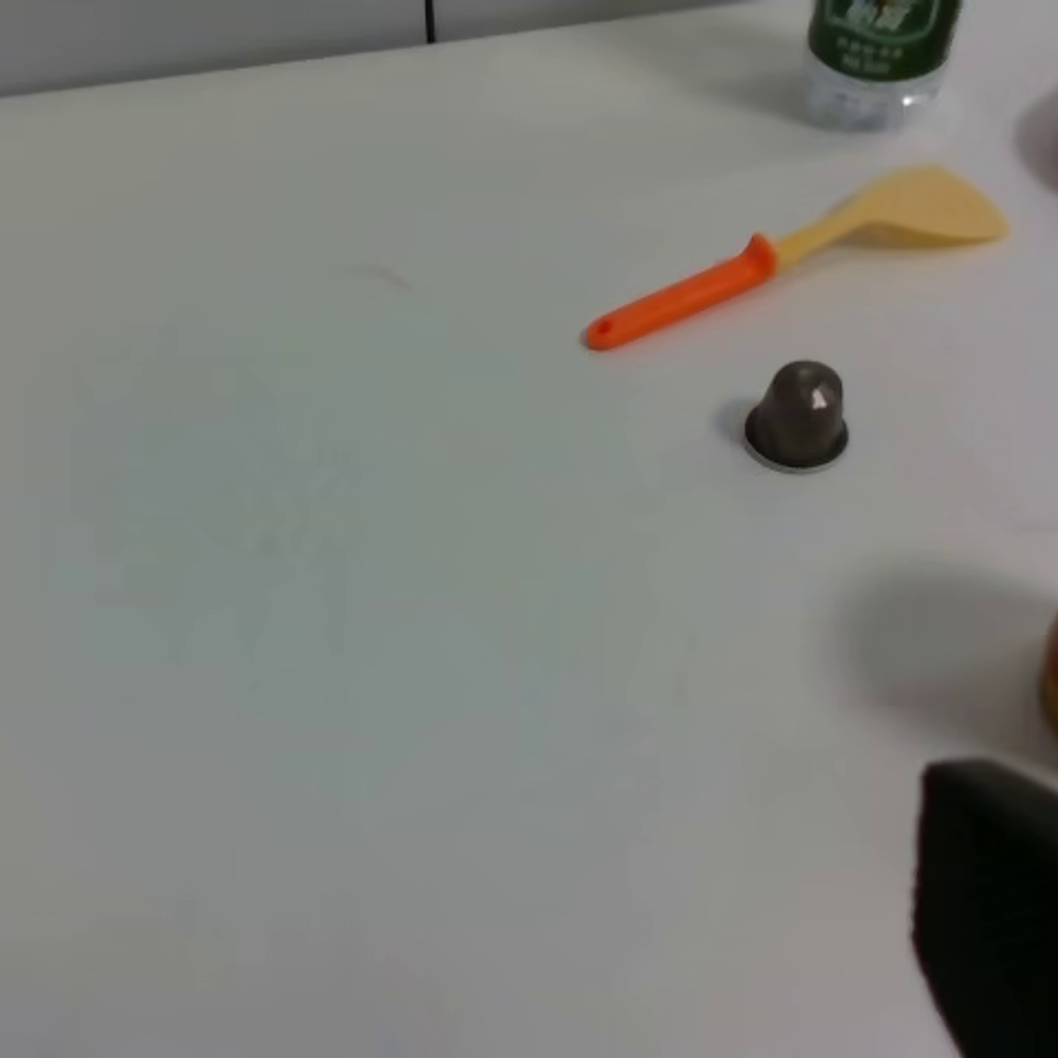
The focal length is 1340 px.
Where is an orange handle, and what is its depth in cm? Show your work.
Location: (741, 274)
Edge pixels: (591, 348), (774, 250)
Size in pixels = sqrt((774 - 591)^2 + (348 - 250)^2) = 208 px
Physical size ≈ 8.2 cm
Depth = focal length * physical size / size in pixels = 1340 * 8.2 / 208 = 52.8 cm
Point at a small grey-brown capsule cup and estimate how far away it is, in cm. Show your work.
Location: (796, 430)
Edge pixels: (796, 362), (796, 470)
Size in pixels = 470 - 362 = 108 px
Physical size ≈ 3.9 cm
Depth = focal length * physical size / size in pixels = 1340 * 3.9 / 108 = 48.4 cm
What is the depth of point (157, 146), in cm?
64.1
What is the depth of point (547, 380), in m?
0.523
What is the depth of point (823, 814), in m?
0.401
